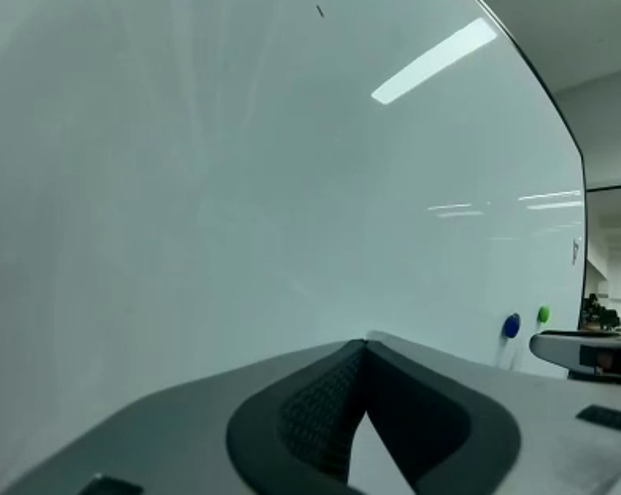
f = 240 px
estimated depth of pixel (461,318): 7in
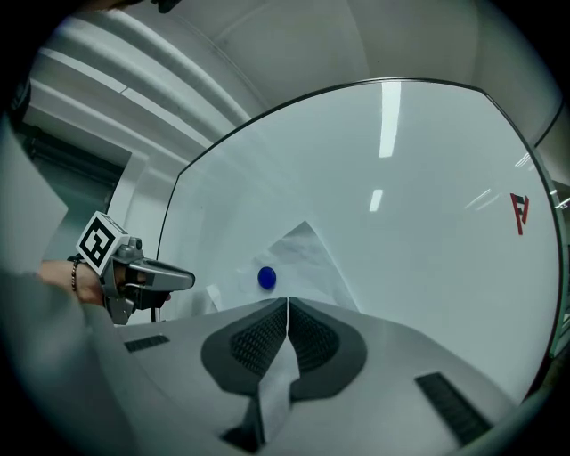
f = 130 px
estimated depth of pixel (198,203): 13in
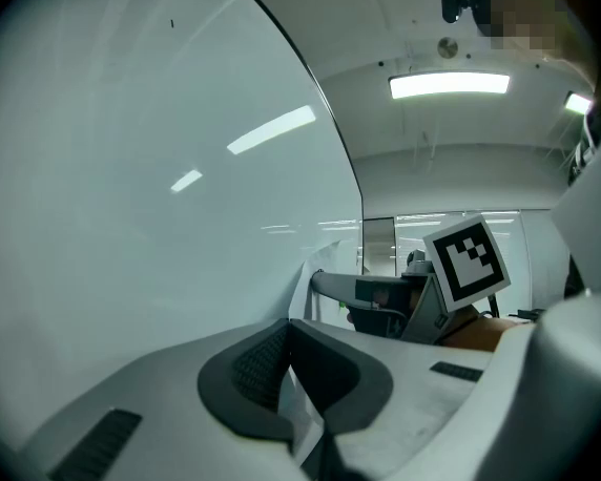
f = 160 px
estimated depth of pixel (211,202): 3in
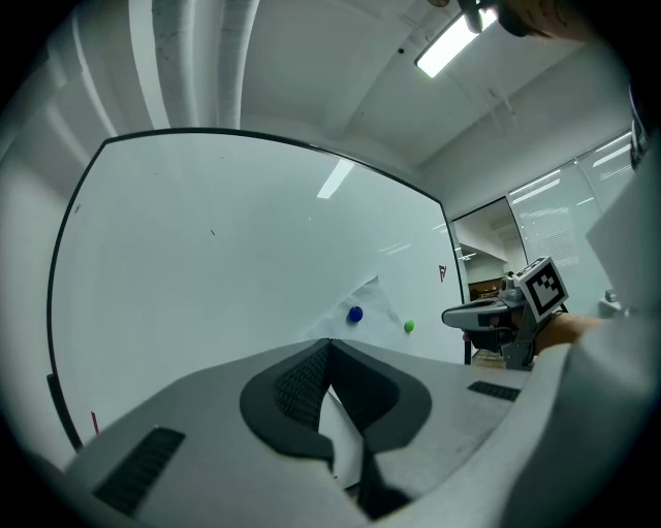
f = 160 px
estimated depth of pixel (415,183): 88in
